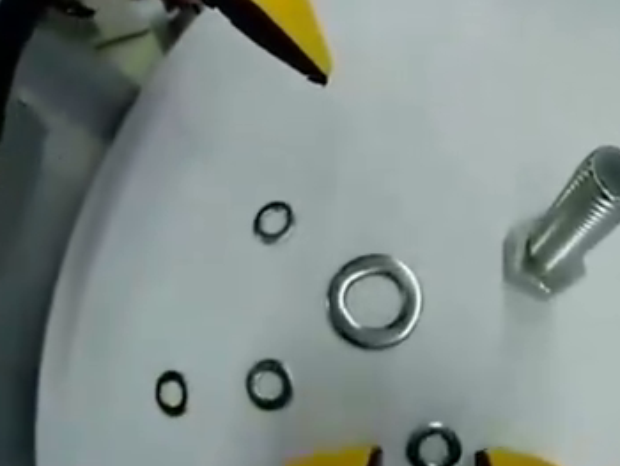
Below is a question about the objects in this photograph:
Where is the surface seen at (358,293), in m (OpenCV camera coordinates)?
(0.018, 0.023, 0.139)

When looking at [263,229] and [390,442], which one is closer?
[390,442]

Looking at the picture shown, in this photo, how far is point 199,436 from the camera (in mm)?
132

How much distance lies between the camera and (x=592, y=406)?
98 millimetres

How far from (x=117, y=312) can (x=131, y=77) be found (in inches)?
7.70

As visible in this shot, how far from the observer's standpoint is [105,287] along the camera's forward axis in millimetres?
174

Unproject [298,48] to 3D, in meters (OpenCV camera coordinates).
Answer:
(-0.006, -0.054, 0.102)

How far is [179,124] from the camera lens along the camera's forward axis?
20.7cm

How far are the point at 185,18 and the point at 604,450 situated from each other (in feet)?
1.34

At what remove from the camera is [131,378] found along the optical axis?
5.93 inches

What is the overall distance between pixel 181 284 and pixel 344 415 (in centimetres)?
9.0

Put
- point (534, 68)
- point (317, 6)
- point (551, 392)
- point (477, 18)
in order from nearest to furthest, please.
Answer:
point (551, 392) → point (534, 68) → point (477, 18) → point (317, 6)

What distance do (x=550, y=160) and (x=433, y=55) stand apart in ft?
0.29

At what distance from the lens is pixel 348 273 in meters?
0.14

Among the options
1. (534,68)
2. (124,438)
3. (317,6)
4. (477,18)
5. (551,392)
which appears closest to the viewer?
(551,392)

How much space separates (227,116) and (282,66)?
0.04 m

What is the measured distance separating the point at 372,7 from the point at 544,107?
132 mm

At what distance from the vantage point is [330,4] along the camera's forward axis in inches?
9.05

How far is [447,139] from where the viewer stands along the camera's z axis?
16.0 cm

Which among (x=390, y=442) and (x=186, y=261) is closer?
(x=390, y=442)

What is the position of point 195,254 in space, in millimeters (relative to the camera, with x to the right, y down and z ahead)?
(-52, 8, 166)

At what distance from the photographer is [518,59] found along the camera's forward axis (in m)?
0.17

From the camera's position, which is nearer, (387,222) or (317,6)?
(387,222)
